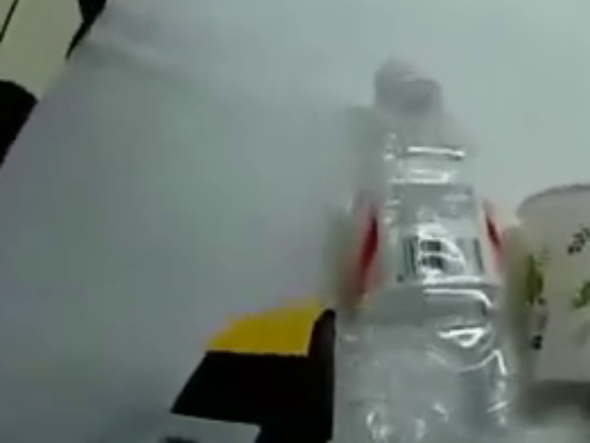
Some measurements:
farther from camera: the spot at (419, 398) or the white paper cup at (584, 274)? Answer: the spot at (419, 398)
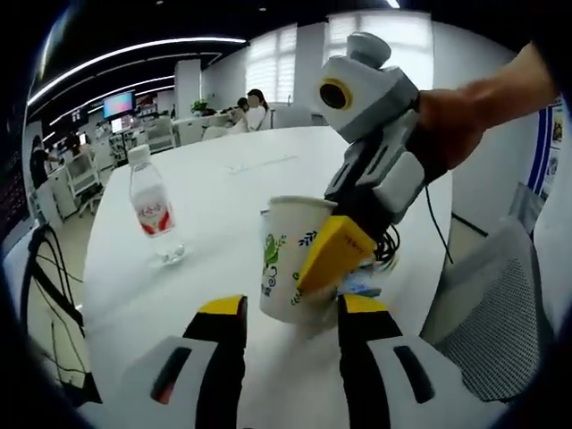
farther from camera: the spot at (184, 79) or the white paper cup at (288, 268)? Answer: the spot at (184, 79)
